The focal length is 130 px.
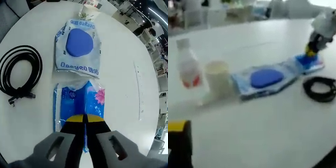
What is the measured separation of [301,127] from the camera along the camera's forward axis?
0.894ft

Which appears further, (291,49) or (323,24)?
(291,49)

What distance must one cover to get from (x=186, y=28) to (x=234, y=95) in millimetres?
2045

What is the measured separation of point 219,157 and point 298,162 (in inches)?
5.76

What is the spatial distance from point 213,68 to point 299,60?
1.001 ft

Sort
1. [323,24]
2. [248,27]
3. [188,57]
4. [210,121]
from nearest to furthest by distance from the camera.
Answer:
[188,57], [210,121], [323,24], [248,27]

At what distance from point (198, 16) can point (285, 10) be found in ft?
5.379

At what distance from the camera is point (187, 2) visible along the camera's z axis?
2.032 meters

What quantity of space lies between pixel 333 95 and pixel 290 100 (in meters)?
0.126

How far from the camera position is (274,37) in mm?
788

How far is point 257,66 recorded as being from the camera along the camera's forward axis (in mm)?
460

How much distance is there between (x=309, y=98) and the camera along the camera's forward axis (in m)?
0.344

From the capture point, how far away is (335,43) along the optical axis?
70.0cm

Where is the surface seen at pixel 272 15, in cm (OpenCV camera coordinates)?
(38.4, -131.9, 231.7)

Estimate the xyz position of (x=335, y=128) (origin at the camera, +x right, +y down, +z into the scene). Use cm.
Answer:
(18.5, 10.8, 25.2)

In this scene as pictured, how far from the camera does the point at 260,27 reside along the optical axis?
1.002 m

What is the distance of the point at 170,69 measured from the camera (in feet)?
1.622

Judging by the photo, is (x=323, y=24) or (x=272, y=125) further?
(x=323, y=24)

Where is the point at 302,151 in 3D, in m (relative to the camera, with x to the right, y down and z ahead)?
(0.093, 0.134, 0.225)

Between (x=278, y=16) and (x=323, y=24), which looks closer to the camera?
(x=323, y=24)

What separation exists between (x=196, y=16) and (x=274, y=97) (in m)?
2.194

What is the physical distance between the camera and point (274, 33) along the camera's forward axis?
871mm

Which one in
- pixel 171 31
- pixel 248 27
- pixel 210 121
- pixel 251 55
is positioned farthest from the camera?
pixel 171 31
